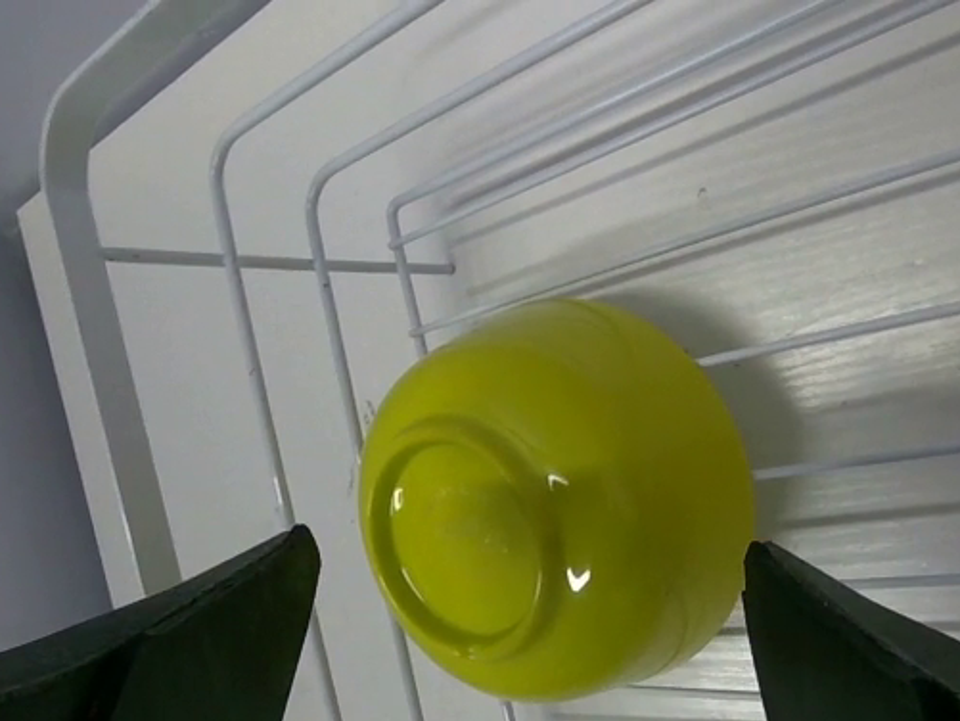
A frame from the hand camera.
Relative to the jaws, the side-to-side position of the rack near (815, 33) is 2.7 inches to the right.
For the fingertips to be even with the rack, the arm must advance 4.8 inches.
